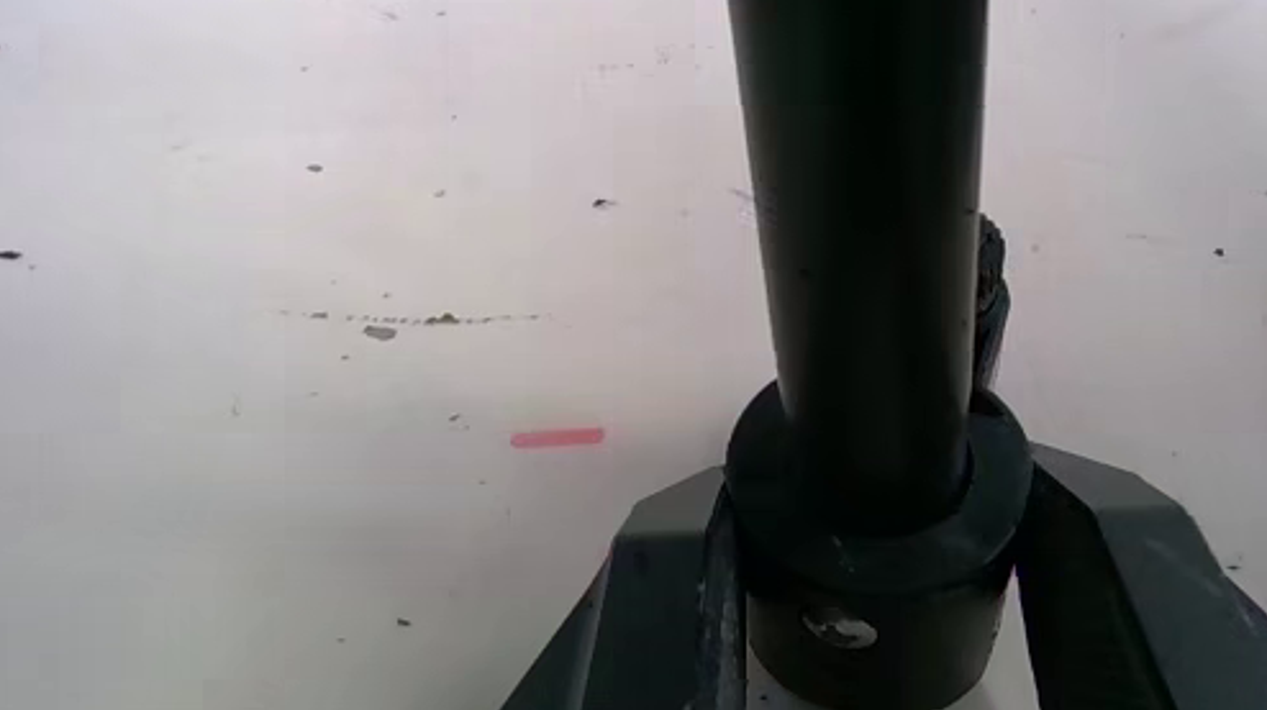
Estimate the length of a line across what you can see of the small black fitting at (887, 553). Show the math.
Physical size ~ 2.2 cm
Opposite edges: (739, 549), (1008, 558)
Size in pixels = sqrt((1008 - 739)**2 + (558 - 549)**2) = 269 px
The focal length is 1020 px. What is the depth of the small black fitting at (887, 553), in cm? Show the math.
Depth = focal length * physical size / size in pixels = 1020 * 2.2 / 269 = 8.3 cm
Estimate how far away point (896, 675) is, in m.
0.090
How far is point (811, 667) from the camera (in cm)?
9.2
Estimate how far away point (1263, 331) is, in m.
0.134
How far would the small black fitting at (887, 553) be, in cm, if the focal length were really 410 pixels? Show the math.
Depth = focal length * physical size / size in pixels = 410 * 2.2 / 269 = 3.4 cm
